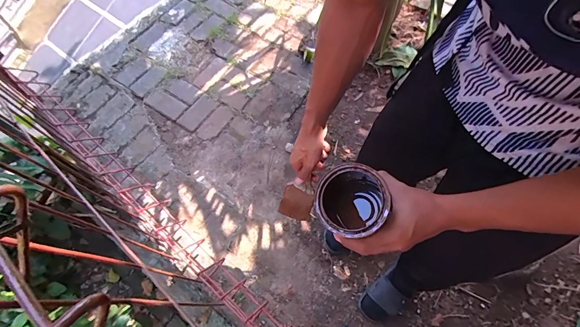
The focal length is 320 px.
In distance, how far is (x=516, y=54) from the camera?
1.347 feet

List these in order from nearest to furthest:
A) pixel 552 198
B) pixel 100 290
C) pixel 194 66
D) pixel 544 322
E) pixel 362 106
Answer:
pixel 552 198, pixel 544 322, pixel 362 106, pixel 194 66, pixel 100 290

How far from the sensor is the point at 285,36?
1725 millimetres

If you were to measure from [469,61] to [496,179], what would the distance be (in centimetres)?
17.7

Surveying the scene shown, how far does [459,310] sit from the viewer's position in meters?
1.114

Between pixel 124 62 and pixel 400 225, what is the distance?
5.594 feet

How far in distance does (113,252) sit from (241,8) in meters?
1.884

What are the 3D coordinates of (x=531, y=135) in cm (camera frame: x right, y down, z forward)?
(31.7, -3.7, 41.7)

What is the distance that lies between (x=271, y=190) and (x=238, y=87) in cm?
57.9

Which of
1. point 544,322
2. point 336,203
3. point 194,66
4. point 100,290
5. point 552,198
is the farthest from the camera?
point 100,290

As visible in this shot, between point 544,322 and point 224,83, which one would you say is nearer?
point 544,322

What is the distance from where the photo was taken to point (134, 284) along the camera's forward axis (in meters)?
2.120

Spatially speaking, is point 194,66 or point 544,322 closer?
point 544,322

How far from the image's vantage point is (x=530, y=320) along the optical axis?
1.097 m

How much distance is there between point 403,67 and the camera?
1.545 m

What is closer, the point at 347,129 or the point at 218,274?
the point at 218,274

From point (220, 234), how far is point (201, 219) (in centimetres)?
10.3

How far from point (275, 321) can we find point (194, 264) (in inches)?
13.17

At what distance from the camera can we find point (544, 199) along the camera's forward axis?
36.3cm

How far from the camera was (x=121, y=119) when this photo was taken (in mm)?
1510

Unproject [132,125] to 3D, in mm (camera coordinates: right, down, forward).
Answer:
(-743, -179, 1493)

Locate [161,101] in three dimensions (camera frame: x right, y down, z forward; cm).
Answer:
(-63.5, -30.7, 157.4)

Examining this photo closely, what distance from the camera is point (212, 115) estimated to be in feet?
5.001
